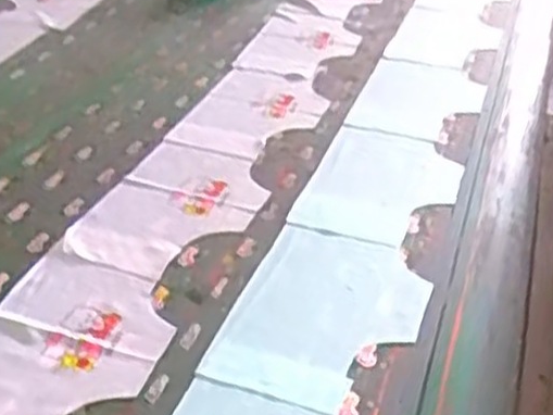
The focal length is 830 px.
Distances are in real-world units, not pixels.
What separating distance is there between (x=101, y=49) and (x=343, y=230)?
63.6 centimetres

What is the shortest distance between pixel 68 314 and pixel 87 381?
0.309 feet

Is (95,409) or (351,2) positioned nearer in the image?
(95,409)

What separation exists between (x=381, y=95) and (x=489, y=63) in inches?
9.86

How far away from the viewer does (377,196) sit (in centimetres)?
101.2

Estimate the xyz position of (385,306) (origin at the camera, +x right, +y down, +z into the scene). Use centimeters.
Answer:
(10.5, 9.6, 80.9)

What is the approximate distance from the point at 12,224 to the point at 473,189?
536 mm

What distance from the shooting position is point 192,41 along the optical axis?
141.9 cm

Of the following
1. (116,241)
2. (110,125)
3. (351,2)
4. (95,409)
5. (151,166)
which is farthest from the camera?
(351,2)

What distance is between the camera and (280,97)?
1216 mm

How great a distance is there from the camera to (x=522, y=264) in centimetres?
90.8

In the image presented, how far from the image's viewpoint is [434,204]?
982 mm

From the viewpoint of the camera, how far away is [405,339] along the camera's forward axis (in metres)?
0.764

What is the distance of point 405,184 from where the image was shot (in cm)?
103.3

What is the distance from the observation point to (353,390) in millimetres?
700

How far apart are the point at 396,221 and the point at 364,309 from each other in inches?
7.90

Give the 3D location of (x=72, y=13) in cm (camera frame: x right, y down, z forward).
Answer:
(-38.2, -36.3, 154.7)

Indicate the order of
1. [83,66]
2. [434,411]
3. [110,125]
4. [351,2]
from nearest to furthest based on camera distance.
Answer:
[434,411]
[110,125]
[83,66]
[351,2]

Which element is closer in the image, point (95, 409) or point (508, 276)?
point (95, 409)

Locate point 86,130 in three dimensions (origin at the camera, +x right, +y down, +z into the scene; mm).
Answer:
(-252, -102, 1094)

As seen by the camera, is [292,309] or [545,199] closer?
[292,309]

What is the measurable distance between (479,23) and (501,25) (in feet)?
0.130

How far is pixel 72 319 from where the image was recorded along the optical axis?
0.752 meters
